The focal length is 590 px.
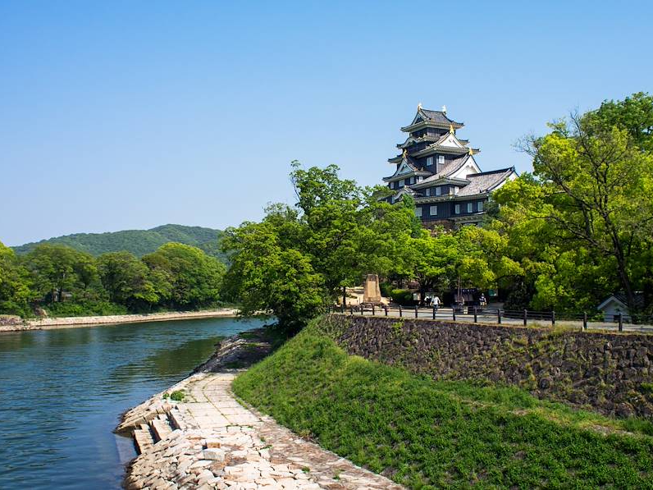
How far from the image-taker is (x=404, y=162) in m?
78.2

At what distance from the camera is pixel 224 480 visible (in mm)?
16548

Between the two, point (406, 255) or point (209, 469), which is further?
point (406, 255)

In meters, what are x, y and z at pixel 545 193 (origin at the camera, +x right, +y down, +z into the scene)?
(11.11, -2.62, 29.44)

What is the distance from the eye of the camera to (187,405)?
26.2 m

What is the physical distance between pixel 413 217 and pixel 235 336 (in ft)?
69.6

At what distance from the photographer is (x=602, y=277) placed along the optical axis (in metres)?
25.1

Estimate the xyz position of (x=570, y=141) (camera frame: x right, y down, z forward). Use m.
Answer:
(11.36, -4.81, 27.05)

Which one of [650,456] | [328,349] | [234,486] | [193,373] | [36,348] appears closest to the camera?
[650,456]

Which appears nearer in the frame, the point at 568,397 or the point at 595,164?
the point at 568,397

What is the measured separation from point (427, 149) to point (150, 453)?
6032 centimetres

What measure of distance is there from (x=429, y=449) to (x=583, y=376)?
5.19 m

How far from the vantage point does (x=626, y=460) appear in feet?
45.0

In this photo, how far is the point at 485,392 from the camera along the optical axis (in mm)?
19082

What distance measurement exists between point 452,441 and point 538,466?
114 inches

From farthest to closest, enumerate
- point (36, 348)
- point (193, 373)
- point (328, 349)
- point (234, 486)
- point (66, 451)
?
point (36, 348), point (193, 373), point (328, 349), point (66, 451), point (234, 486)

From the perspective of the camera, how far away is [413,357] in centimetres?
2410

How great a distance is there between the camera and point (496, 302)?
48151 mm

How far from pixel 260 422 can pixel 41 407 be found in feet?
47.0

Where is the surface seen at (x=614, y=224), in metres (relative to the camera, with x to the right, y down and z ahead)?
(11.75, -0.83, 23.63)

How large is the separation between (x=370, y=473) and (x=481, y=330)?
7.95 m

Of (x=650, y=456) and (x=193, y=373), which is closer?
(x=650, y=456)

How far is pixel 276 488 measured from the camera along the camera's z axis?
51.8 ft
